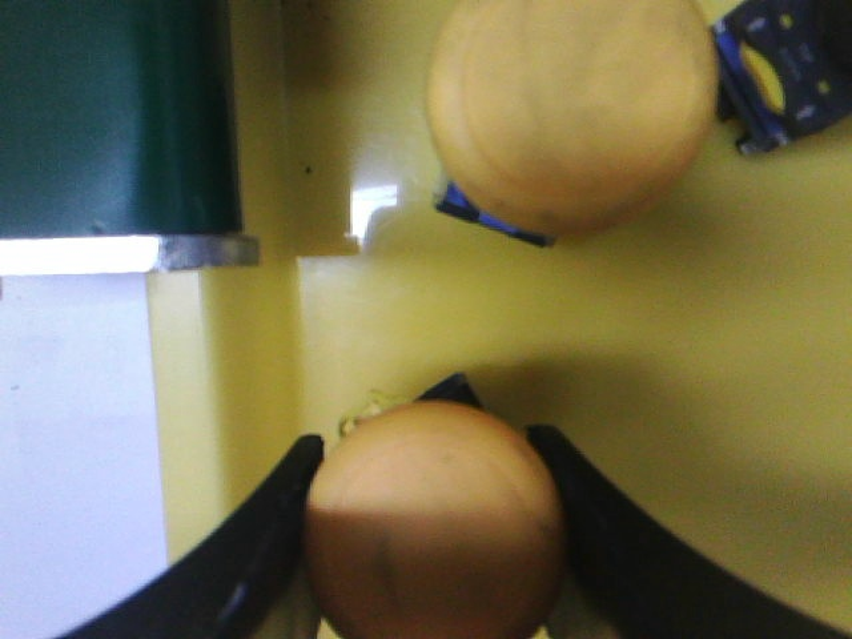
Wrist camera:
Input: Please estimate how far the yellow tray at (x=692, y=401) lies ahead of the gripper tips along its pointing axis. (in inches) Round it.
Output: 2
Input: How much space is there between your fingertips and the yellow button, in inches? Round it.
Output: 4
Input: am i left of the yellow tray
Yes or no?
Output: yes
